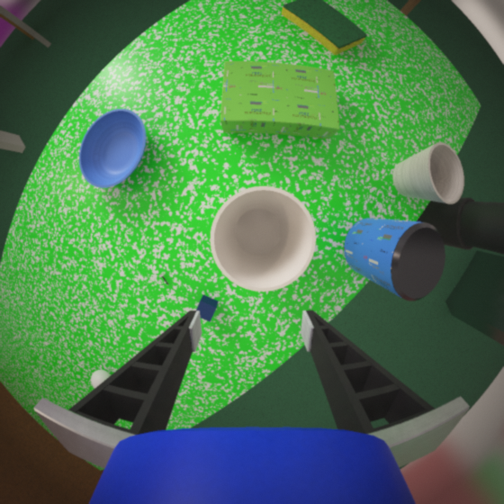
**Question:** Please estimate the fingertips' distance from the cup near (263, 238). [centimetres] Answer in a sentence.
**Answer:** The cup near (263, 238) is located 15.5cm from the end effector's fingertips.

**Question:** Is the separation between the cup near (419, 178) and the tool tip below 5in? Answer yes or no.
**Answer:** no

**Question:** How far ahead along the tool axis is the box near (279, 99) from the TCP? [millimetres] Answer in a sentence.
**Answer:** Along the tool axis, the box near (279, 99) sits beyond the tool tip by 128mm.

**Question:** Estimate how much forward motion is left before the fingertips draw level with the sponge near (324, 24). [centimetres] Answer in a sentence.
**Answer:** The forward offset of the sponge near (324, 24) from the gripper's fingertips along the gripper's pointing direction is 15.1cm.

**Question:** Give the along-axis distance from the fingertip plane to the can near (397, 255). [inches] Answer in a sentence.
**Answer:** Projected onto the approach axis, the distance from the fingertips to the can near (397, 255) comes to 2.0in.

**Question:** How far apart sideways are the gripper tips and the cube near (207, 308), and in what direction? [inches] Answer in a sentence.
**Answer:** The lateral shift required before the jaws line up with the cube near (207, 308) is 2.0in left.

